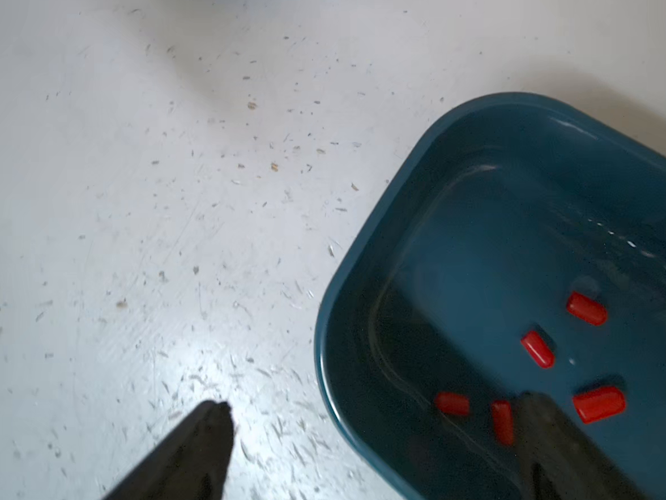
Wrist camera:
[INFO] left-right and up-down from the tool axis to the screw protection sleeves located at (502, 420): right 0.074 metres, then down 0.098 metres
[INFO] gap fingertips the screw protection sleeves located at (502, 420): 0.143 metres
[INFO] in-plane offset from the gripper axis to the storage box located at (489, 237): right 0.075 metres, then down 0.028 metres
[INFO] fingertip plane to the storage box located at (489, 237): 0.133 metres
